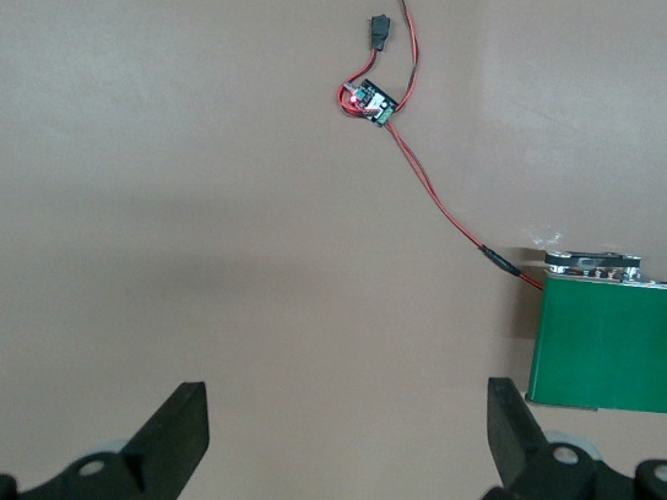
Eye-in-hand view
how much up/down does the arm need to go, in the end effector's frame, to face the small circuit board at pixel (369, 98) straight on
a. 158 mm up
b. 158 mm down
a
